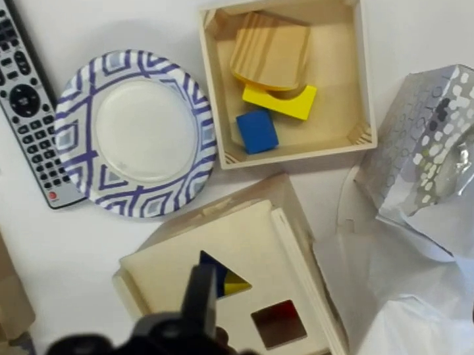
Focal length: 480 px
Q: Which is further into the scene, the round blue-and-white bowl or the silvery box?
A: The round blue-and-white bowl.
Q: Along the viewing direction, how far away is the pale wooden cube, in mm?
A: Approx. 355 millimetres.
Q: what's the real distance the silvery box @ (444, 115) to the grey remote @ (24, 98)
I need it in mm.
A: Approx. 364 millimetres.
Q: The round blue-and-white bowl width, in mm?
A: Approx. 145 millimetres.
